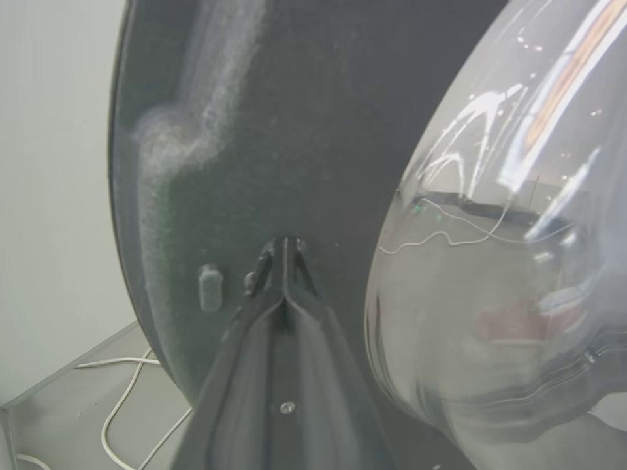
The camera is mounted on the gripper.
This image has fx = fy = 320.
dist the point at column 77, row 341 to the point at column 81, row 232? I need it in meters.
Just about 0.262 meters.

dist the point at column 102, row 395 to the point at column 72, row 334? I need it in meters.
Just about 0.173 meters.

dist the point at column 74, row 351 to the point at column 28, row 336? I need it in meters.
Just about 0.114 meters.

